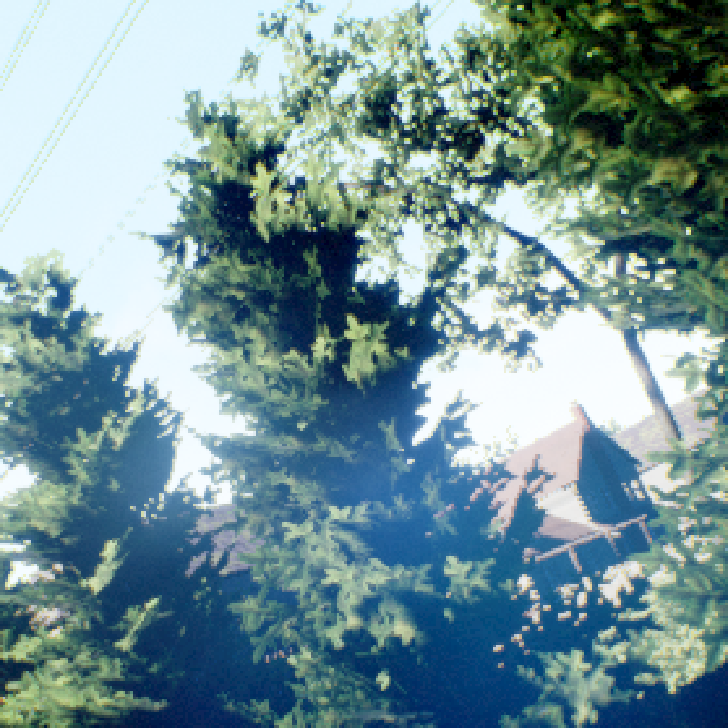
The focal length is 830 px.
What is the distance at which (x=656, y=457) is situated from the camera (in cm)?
743

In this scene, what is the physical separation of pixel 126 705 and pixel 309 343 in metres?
5.86

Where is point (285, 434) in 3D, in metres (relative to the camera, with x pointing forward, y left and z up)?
(9.79, 0.96, -0.88)

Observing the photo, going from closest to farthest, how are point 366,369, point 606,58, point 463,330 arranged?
point 606,58, point 366,369, point 463,330

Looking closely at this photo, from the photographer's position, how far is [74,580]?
1287 cm

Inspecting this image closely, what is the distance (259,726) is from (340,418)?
503 centimetres

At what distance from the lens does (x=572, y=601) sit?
9.97m

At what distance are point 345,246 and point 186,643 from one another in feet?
20.9

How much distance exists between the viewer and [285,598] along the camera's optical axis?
34.5m

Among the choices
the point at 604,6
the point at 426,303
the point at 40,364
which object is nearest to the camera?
the point at 604,6

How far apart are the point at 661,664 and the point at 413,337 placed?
36.6ft

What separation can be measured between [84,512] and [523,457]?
2117 inches

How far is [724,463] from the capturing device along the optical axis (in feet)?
23.9

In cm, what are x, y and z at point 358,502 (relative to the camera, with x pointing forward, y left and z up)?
(934, 9, -160)

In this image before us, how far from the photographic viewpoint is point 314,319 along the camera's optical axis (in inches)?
378

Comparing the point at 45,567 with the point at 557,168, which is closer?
the point at 557,168

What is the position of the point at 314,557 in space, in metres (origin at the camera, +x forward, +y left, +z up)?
(8.79, 0.56, -2.11)

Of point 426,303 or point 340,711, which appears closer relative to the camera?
point 340,711

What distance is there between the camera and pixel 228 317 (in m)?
10.0

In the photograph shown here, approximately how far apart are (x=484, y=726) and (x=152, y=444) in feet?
23.4

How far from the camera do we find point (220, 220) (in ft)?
34.9

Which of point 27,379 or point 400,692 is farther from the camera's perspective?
point 27,379

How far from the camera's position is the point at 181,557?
1290 centimetres
